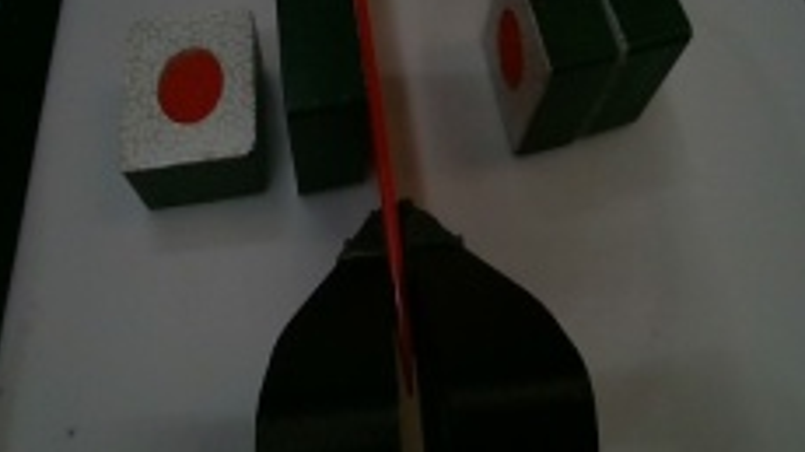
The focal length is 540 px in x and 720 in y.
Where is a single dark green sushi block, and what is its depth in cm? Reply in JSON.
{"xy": [313, 85], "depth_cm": 12.5}
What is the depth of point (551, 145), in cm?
16.0
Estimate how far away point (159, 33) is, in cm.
14.8
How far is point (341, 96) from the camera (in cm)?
12.4
